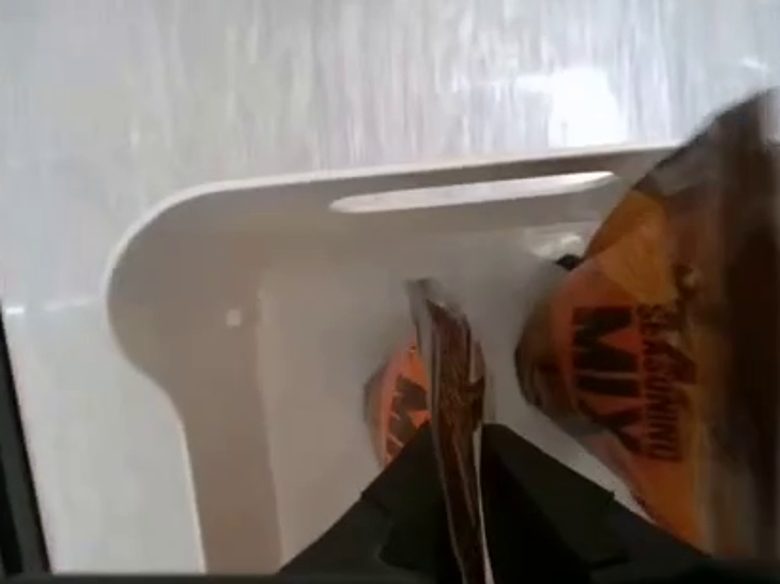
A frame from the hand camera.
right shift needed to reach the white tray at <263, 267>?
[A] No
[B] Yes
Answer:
A
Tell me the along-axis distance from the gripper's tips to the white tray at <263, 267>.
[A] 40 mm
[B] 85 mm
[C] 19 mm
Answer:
B
